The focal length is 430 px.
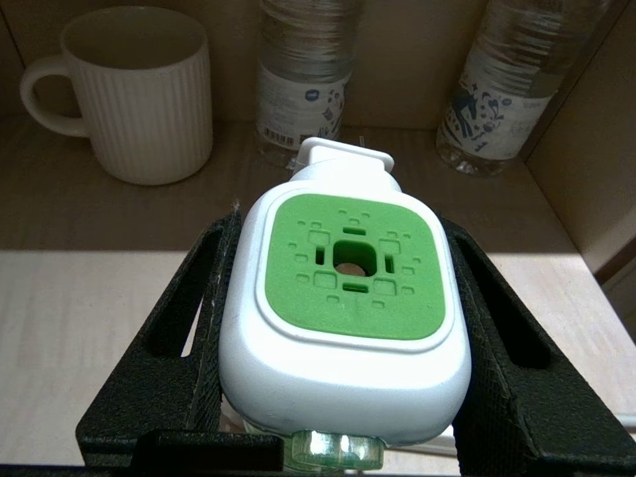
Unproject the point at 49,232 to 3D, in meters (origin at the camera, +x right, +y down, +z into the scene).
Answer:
(-0.179, -0.004, 0.276)

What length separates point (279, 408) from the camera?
0.250 feet

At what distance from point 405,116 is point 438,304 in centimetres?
33.9

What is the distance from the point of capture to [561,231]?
1.124 ft

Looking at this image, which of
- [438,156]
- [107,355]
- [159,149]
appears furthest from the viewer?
[438,156]

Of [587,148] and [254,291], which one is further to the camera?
[587,148]

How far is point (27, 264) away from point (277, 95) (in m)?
0.196

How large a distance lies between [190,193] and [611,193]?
0.296 meters

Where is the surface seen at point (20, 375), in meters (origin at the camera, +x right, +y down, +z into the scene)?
(-0.156, 0.072, 0.216)

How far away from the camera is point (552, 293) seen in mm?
301

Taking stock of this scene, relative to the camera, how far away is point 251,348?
0.078m

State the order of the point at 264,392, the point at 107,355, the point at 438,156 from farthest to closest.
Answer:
the point at 438,156 > the point at 107,355 > the point at 264,392

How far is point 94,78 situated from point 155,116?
4.1 centimetres

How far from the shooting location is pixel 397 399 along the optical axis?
7.7 centimetres

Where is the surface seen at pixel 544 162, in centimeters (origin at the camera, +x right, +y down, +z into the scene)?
(18.9, -6.4, 37.1)

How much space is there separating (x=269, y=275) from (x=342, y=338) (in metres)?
0.019

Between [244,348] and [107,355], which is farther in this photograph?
[107,355]

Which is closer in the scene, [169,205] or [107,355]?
[107,355]

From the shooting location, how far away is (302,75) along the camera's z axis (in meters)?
0.283

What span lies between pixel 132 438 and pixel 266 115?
0.279 m

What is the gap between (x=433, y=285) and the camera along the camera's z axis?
89mm

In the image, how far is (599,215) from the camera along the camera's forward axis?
313 mm

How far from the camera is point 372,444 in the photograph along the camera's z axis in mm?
79
